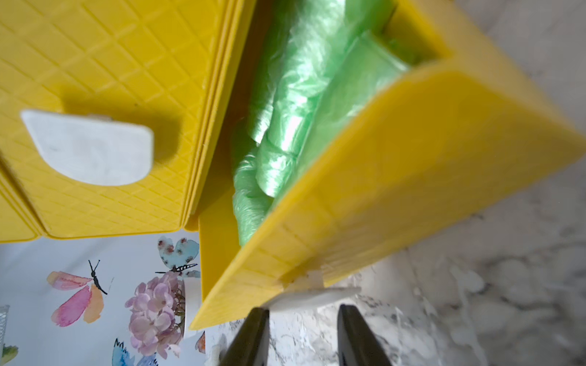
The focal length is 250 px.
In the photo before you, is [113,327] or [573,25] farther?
[113,327]

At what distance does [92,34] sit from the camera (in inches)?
2.73

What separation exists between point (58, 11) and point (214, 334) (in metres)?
0.448

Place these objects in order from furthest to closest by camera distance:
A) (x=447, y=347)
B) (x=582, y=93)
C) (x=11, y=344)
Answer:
(x=11, y=344) > (x=447, y=347) > (x=582, y=93)

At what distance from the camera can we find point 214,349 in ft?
1.167

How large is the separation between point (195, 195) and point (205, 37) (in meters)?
0.090

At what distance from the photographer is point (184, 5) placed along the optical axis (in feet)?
0.226

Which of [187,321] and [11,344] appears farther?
[11,344]

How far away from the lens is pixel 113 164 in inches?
3.92

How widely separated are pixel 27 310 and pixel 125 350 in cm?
18.2

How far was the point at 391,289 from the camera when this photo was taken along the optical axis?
11.2cm

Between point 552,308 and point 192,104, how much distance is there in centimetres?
12.9

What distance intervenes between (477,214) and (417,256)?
2.9 cm

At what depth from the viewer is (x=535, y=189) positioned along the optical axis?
0.231 ft

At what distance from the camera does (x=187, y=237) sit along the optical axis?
594 millimetres

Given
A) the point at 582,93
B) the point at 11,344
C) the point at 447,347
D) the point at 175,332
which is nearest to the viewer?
the point at 582,93

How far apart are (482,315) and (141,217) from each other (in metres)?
0.173

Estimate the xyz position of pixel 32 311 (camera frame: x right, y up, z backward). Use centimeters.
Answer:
(-47.8, -21.9, -45.6)

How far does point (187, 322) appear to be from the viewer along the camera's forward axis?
0.966 feet

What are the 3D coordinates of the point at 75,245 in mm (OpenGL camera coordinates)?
(-448, -119, -512)

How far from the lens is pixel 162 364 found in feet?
1.656

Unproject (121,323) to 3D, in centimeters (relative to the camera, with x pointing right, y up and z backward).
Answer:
(-34.7, -26.6, -50.1)

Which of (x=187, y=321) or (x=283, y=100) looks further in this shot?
(x=187, y=321)
